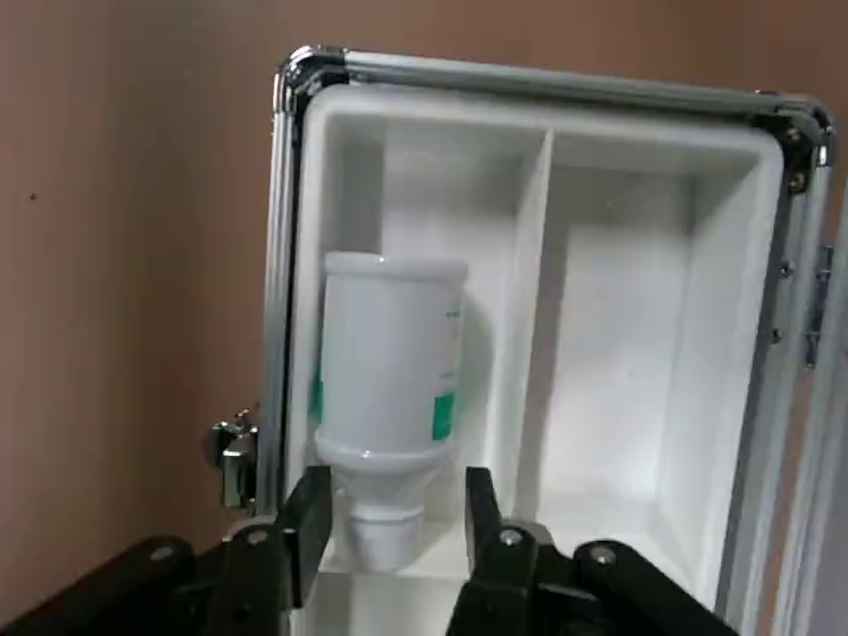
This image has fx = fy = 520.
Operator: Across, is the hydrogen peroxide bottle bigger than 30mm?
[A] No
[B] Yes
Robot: [B]
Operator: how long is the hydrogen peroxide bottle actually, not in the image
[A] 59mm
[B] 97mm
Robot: [B]
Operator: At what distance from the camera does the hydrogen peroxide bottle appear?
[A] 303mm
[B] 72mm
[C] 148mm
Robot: [C]
